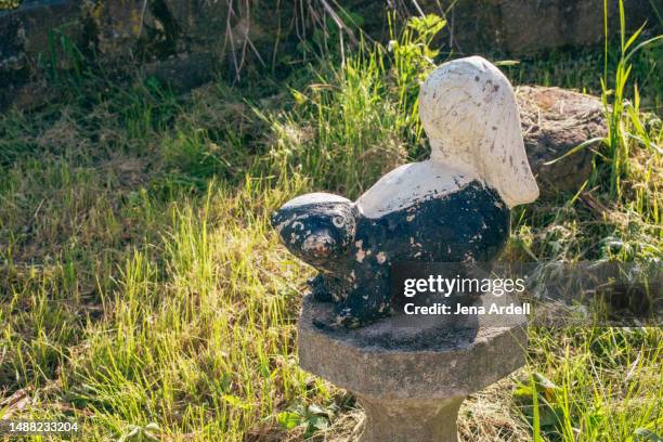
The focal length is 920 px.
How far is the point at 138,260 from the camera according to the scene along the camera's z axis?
395 cm

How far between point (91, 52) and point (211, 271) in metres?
1.99

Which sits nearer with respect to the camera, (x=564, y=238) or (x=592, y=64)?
(x=564, y=238)

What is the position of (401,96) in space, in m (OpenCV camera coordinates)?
(0.35, -0.61, 4.56)

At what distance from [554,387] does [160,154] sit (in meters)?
2.41

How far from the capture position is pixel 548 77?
195 inches

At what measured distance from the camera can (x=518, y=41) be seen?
204 inches

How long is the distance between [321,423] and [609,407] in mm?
1044

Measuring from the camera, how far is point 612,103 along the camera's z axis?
4.67m

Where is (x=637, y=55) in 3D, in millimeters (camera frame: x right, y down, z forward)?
(1664, -898, 5023)

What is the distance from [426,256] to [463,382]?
0.38 m

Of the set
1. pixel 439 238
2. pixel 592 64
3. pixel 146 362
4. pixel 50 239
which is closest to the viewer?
pixel 439 238

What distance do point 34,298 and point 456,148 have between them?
2072 millimetres

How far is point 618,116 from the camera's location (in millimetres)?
4121

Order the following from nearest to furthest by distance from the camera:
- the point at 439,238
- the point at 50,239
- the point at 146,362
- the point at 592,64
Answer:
the point at 439,238
the point at 146,362
the point at 50,239
the point at 592,64

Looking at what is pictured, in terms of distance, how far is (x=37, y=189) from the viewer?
4535 millimetres

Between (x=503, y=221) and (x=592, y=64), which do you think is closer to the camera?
(x=503, y=221)

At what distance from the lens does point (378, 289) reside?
2.58 m

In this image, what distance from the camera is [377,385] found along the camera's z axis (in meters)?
2.61

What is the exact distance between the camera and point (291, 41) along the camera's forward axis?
5.39 metres

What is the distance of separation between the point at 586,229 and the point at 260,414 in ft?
5.52

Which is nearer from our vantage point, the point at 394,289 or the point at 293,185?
the point at 394,289

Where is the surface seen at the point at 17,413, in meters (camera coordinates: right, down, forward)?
(-1.17, 0.72, 3.46)
